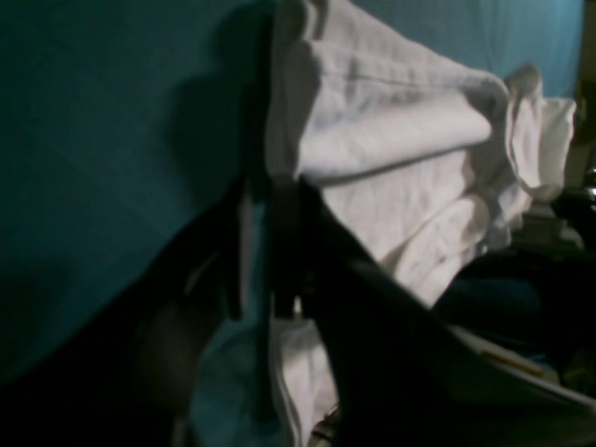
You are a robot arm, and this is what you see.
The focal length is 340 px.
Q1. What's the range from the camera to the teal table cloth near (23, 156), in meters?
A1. Approximately 0.093 m.

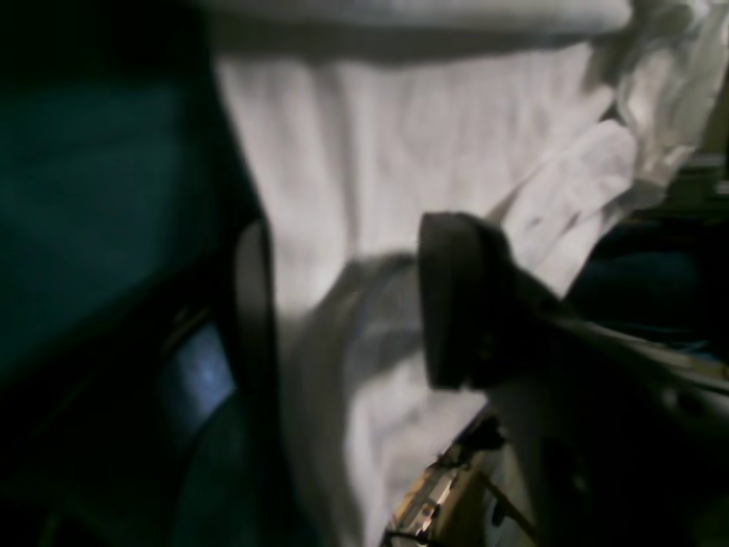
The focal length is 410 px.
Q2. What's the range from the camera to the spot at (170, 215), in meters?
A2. Approximately 0.087 m.

